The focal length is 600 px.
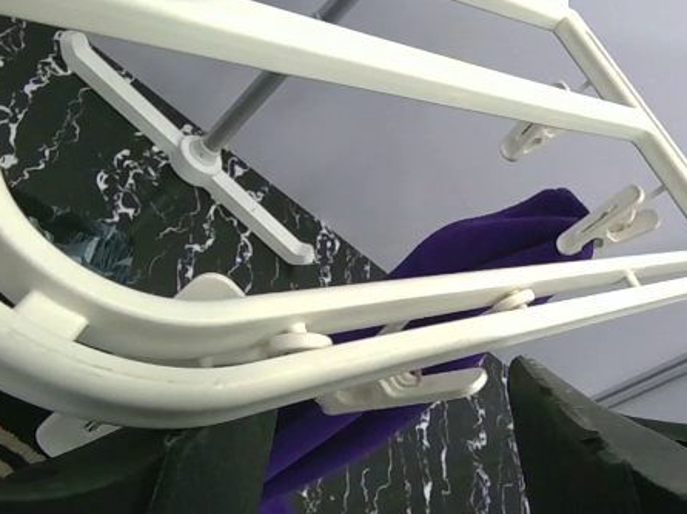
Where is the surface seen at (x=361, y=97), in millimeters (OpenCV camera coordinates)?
(24, -199, 770)

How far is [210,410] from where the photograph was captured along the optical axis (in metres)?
0.091

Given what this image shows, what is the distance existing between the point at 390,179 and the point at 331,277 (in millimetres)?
160

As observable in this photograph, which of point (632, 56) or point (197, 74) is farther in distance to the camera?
point (197, 74)

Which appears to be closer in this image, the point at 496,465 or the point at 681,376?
the point at 496,465

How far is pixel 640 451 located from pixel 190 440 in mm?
67

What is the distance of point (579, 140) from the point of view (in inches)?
30.69

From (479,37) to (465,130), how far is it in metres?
0.121

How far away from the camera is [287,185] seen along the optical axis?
87.0 cm

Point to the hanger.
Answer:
[370,53]

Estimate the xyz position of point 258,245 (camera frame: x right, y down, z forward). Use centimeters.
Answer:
(-10.6, -1.3, 77.0)

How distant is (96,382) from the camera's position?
8.2cm

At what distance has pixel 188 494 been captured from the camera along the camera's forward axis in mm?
92

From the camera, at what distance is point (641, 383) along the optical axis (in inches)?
42.56

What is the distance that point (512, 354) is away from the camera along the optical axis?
1069 mm

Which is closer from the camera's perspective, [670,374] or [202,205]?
[202,205]

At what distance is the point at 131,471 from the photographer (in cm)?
7.8

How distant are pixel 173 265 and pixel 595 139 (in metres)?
0.551
